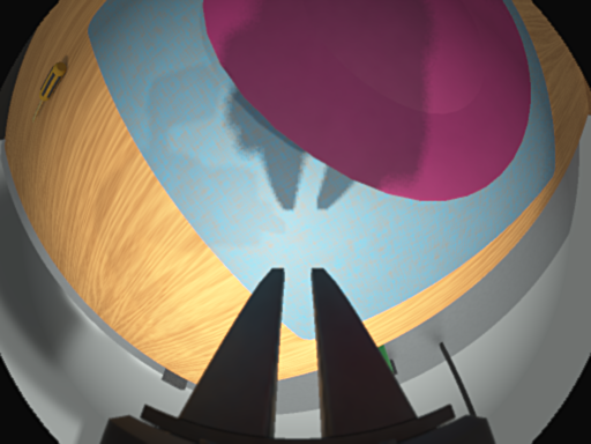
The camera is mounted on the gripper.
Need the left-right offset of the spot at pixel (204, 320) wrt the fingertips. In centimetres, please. 10.1 cm left.
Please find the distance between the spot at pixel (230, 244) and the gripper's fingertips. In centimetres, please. Around 6.6 cm.
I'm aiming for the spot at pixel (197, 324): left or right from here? Left.
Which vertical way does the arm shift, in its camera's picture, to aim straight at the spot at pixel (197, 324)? Down.
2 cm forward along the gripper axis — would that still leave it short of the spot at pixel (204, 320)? Yes.
